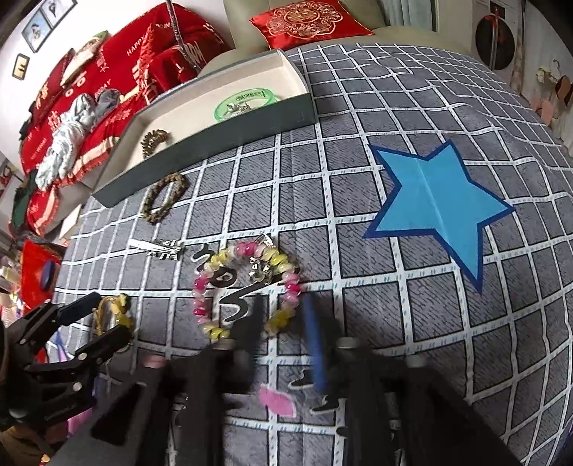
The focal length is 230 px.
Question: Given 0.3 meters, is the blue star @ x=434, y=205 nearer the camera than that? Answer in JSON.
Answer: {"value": true}

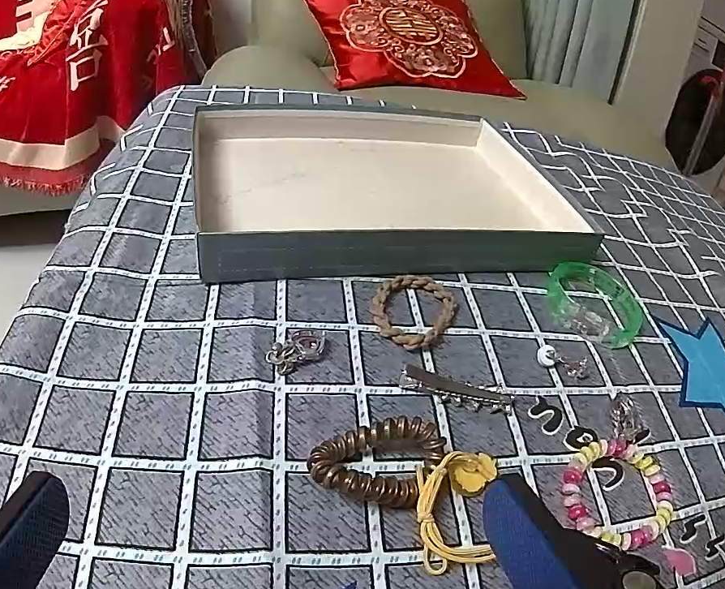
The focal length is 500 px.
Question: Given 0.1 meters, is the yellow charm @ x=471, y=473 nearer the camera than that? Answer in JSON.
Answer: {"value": false}

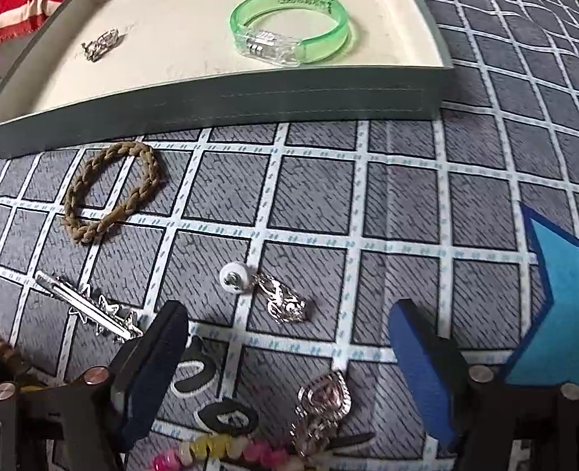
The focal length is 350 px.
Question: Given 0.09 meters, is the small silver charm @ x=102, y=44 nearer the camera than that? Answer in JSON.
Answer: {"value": false}

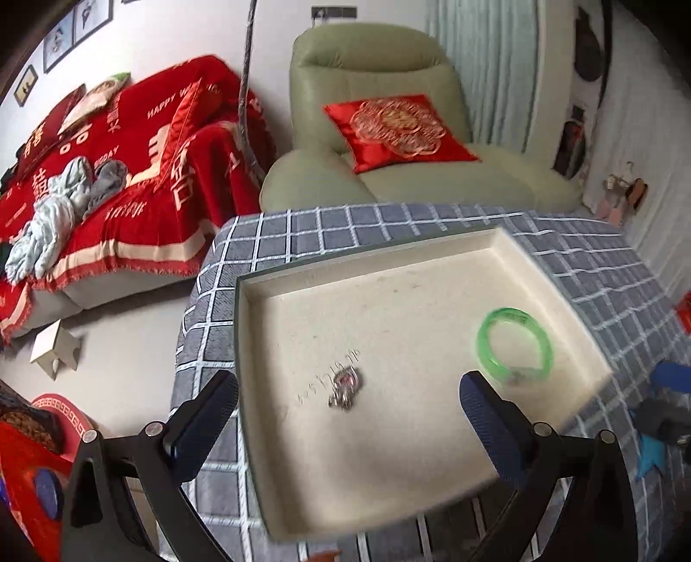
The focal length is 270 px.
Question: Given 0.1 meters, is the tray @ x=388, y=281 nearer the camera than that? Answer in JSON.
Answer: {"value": false}

